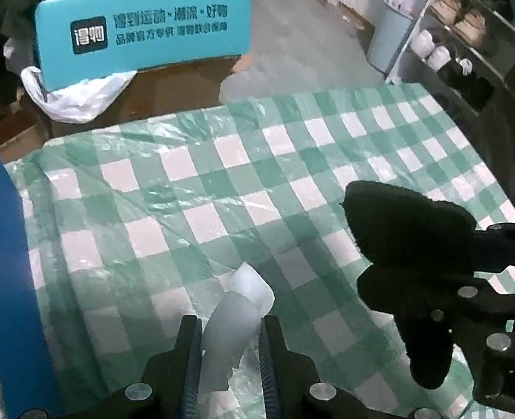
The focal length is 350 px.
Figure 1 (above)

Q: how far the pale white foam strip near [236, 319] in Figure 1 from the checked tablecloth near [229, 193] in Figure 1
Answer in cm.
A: 22.9 centimetres
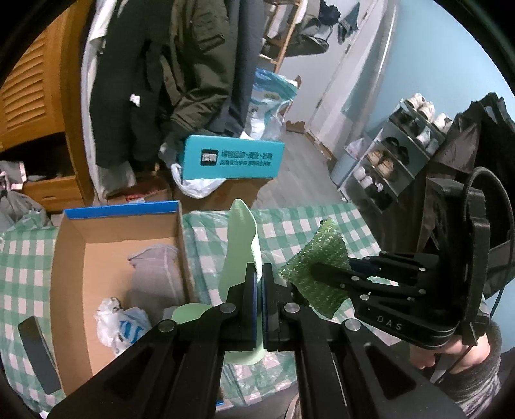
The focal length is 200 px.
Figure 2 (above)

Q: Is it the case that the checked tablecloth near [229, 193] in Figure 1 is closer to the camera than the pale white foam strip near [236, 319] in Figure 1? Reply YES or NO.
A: NO
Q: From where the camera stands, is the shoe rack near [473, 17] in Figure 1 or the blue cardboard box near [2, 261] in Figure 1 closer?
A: the blue cardboard box
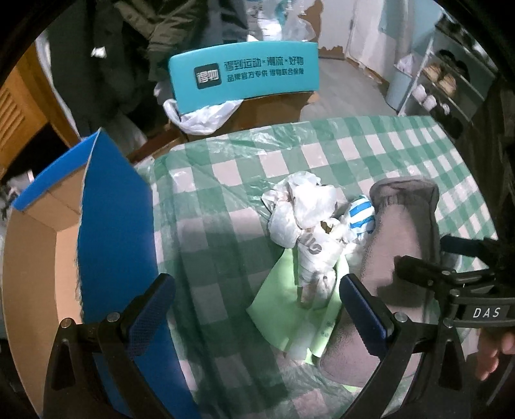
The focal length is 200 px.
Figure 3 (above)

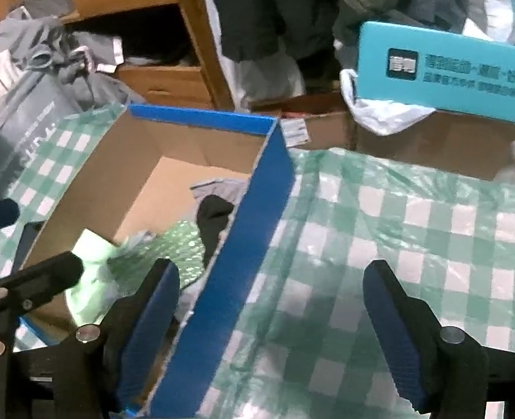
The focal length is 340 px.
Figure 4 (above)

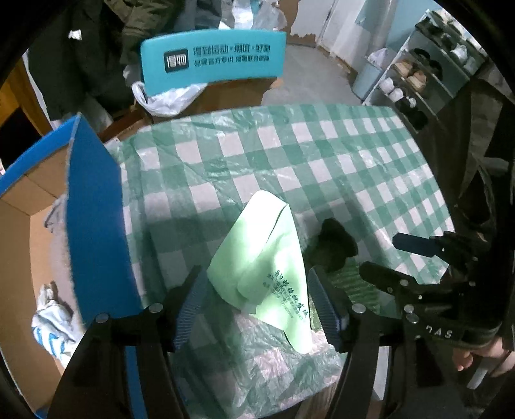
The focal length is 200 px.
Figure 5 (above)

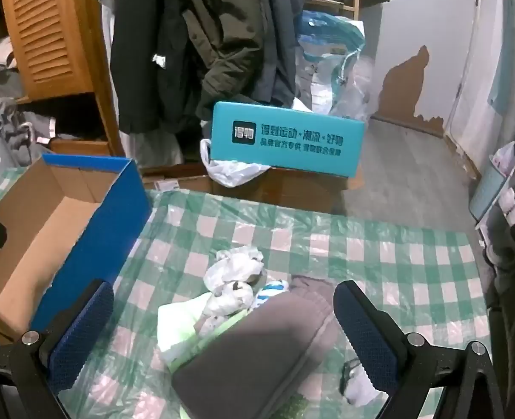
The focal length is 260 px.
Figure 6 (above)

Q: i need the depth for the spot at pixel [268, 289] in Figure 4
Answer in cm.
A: 36.1 centimetres
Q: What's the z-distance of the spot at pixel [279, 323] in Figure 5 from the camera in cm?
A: 19.5 centimetres
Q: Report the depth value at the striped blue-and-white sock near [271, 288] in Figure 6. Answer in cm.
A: 30.2 centimetres
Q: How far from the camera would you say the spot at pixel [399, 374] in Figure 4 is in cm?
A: 7.8 centimetres
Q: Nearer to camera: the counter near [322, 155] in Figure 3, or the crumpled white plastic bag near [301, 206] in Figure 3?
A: the crumpled white plastic bag
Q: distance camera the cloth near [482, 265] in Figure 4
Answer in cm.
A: 32.8 centimetres
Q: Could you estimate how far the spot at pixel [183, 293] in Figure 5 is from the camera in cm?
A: 8.5 centimetres
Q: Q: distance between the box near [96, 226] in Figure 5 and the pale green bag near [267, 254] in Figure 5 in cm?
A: 17.3 centimetres
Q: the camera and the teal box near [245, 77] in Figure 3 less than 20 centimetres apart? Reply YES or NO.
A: NO
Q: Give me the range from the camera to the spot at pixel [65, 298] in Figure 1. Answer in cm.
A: 22.7 centimetres
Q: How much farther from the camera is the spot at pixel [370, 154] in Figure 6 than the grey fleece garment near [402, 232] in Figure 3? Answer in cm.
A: 112.1 centimetres
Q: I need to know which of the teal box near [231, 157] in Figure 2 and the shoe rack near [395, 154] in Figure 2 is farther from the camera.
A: the shoe rack
